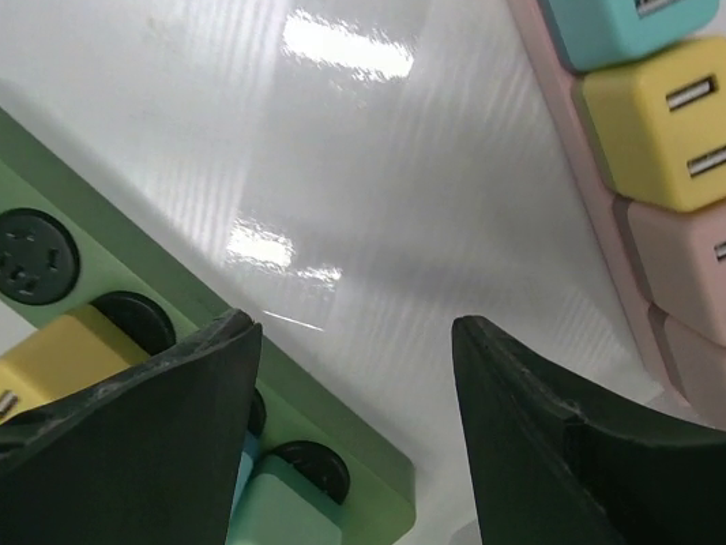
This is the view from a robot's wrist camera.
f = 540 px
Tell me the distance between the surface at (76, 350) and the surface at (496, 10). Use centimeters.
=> about 18.7cm
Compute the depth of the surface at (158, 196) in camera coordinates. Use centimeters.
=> about 21.4cm
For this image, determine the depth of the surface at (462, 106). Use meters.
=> about 0.201m
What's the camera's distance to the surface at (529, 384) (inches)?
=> about 3.6in
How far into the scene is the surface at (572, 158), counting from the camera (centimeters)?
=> about 19.8cm
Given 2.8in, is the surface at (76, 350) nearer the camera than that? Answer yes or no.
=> no
